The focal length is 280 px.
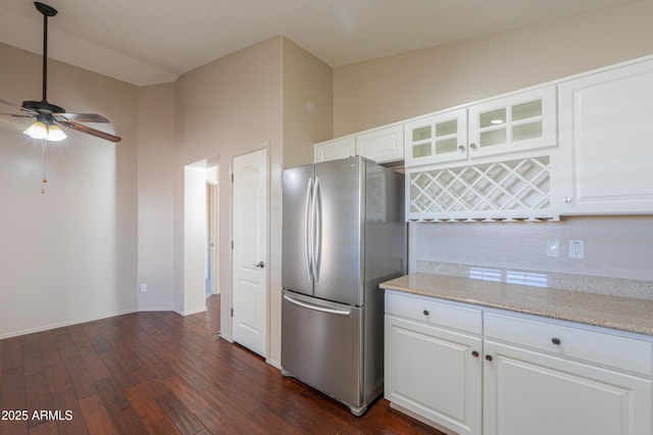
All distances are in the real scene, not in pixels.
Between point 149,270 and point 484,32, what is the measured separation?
4976mm

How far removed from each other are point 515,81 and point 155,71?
4.30 m

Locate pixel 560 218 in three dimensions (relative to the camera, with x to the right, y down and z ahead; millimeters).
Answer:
(1558, 3, 1848)

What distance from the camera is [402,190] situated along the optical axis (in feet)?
7.94

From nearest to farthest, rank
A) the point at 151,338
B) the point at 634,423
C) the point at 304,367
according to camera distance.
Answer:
1. the point at 634,423
2. the point at 304,367
3. the point at 151,338

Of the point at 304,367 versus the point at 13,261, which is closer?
the point at 304,367

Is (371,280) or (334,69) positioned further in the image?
(334,69)

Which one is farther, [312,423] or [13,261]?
[13,261]

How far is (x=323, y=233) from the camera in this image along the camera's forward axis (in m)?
2.13

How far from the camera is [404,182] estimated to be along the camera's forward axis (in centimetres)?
244

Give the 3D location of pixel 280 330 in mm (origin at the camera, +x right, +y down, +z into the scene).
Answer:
(-441, 1072, 2639)

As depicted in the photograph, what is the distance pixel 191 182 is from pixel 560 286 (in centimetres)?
432

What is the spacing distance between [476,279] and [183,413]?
2398mm

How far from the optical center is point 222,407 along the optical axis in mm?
2051

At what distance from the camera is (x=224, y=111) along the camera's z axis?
330 centimetres

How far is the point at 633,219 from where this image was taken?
1.67m

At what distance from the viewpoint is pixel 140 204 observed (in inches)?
167

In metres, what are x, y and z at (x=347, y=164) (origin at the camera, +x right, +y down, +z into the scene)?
(0.15, -0.38, 2.01)

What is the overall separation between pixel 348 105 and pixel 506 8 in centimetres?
157

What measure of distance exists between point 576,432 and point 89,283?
510 centimetres

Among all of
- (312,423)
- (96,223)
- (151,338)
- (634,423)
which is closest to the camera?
(634,423)

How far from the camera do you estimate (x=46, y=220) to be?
3.49 metres

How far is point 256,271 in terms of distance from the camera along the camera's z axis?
2.92 meters
